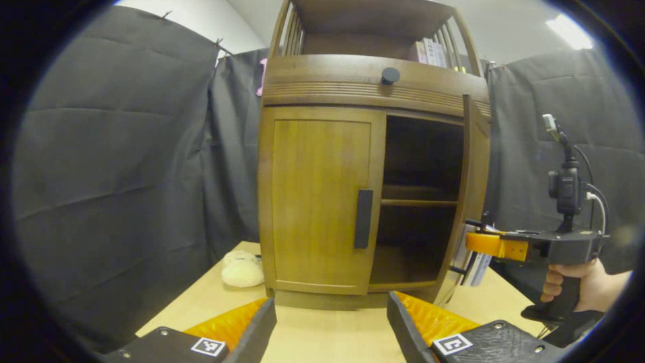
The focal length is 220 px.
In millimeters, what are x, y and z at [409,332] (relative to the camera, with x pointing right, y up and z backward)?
(46, -91, -81)

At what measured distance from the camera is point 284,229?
40.8cm

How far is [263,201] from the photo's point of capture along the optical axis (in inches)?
15.80

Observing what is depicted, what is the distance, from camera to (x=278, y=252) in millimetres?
415

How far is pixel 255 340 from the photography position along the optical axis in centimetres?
8.5

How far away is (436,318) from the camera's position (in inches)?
3.48

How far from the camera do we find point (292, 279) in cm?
42.3

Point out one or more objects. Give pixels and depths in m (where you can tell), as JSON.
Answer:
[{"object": "round black knob", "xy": [389, 75]}, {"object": "black vertical handle", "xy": [364, 219], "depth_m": 0.390}, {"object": "wooden shoe cabinet", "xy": [325, 201]}, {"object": "table", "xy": [325, 356]}]

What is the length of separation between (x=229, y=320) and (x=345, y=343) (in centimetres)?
37.9

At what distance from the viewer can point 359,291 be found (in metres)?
0.420

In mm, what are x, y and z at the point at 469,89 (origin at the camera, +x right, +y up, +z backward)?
(312, 228, -343)

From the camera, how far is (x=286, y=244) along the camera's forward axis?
0.412 meters
